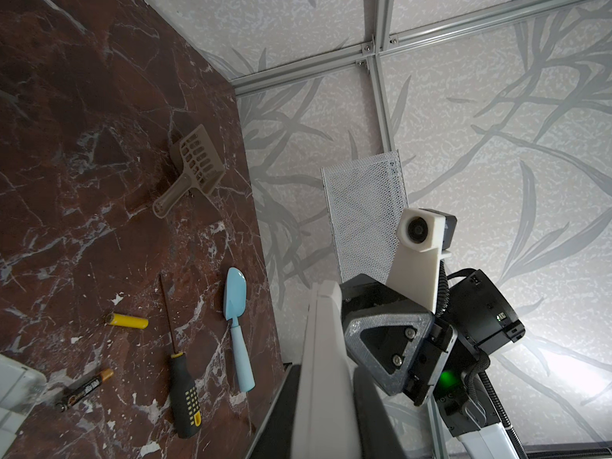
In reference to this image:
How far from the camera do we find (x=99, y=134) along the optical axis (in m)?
0.317

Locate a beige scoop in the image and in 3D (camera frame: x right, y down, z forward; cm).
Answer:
(194, 167), at (-17.9, -9.4, 44.8)

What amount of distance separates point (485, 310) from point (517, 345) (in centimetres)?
56.5

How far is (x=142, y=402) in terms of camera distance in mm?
309

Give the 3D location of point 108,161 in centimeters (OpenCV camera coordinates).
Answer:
(-22.0, -7.1, 32.0)

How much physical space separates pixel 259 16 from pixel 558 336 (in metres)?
0.971

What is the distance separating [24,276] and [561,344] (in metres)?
0.963

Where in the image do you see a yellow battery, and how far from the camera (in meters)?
(127, 320), 0.298 meters

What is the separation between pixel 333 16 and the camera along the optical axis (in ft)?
1.843

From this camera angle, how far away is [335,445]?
5.7 centimetres

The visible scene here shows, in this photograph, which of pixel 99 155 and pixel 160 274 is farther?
pixel 160 274

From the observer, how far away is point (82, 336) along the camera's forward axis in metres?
0.263

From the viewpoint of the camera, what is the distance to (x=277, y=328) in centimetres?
75.9

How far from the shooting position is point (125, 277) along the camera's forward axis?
314 millimetres

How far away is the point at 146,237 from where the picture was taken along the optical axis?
1.158ft

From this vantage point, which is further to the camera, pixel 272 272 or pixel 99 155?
pixel 272 272

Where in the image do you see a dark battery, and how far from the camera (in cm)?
(85, 389), 24.9 cm

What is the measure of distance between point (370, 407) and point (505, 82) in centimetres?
81.3

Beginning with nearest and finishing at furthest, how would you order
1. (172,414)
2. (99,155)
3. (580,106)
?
(99,155), (172,414), (580,106)

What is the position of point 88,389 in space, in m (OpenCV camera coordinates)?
(-0.189, 0.131, 0.251)
